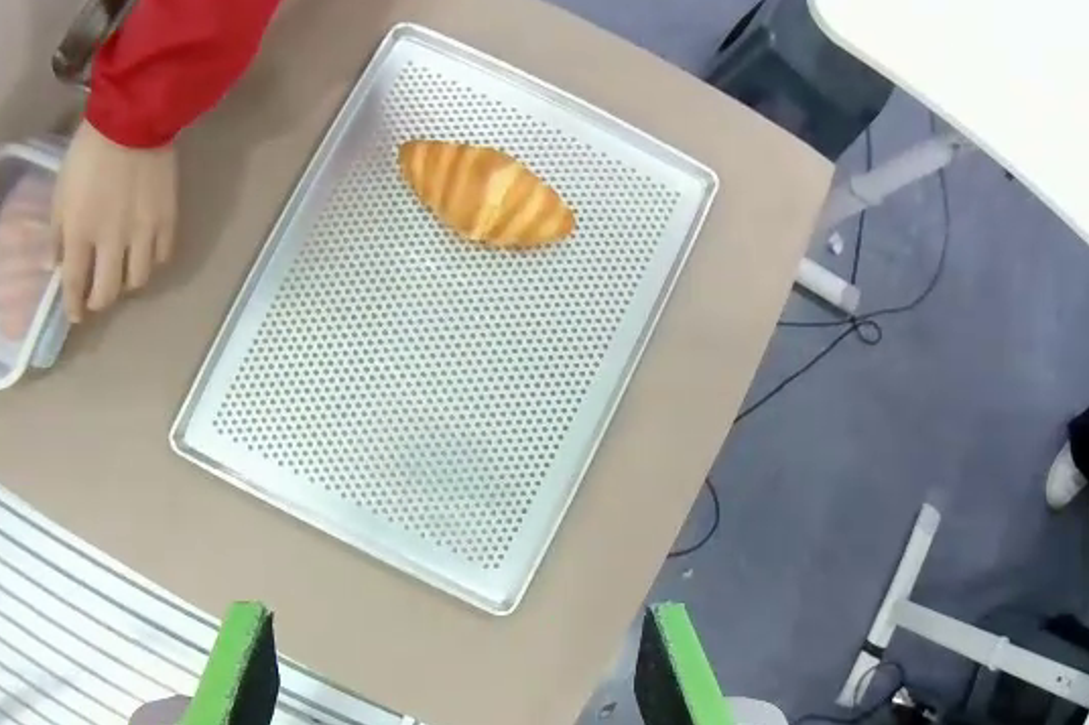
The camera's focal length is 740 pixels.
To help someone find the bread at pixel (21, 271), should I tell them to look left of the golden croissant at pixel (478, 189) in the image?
yes
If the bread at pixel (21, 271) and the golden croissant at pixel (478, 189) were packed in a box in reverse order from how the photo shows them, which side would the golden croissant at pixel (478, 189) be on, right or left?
left
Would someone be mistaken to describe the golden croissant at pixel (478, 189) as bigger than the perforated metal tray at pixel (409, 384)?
yes
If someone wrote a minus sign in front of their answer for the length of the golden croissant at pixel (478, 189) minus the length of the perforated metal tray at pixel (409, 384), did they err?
no
